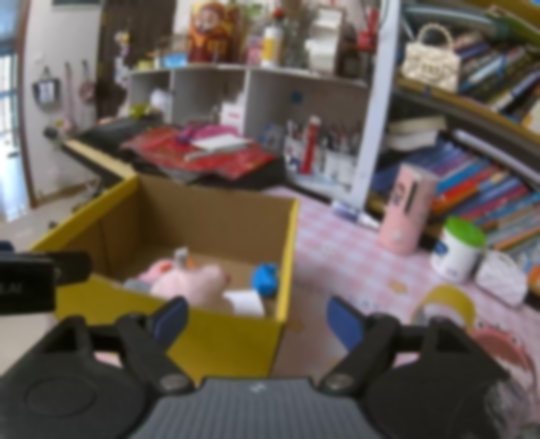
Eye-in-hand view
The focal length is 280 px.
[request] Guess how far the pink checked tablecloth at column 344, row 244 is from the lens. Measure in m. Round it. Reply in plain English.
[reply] Seen from the camera, the pink checked tablecloth at column 344, row 244 lies at a depth of 0.51 meters.
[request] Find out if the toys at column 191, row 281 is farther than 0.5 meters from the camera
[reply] no
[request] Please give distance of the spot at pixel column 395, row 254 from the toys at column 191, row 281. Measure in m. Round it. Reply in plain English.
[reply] The actual distance between the spot at pixel column 395, row 254 and the toys at column 191, row 281 is close to 0.41 meters.
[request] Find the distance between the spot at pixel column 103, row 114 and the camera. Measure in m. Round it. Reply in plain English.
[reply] Measured from the camera, the spot at pixel column 103, row 114 is 1.96 meters away.
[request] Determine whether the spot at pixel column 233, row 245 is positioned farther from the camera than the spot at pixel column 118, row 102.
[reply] no
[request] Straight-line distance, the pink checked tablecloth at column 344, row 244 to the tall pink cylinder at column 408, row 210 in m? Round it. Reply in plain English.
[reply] Taking depth into account, the pink checked tablecloth at column 344, row 244 and the tall pink cylinder at column 408, row 210 are 0.14 meters apart.
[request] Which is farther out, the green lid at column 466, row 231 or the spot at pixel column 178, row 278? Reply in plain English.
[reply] Of the pair the green lid at column 466, row 231 and the spot at pixel column 178, row 278, the one farther out is the green lid at column 466, row 231.
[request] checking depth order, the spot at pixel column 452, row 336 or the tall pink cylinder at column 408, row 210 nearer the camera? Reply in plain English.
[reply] Comparing how far the spot at pixel column 452, row 336 and the tall pink cylinder at column 408, row 210 are from the camera, the nearer is the spot at pixel column 452, row 336.
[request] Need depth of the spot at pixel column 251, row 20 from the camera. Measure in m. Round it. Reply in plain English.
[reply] The distance between the lens and the spot at pixel column 251, row 20 is 0.90 meters.
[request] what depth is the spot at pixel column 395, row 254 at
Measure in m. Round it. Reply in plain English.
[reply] The spot at pixel column 395, row 254 lies at roughly 0.50 meters from the camera.
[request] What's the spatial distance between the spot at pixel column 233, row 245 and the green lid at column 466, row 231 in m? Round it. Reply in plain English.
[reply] The distance from the spot at pixel column 233, row 245 to the green lid at column 466, row 231 is 0.41 meters.
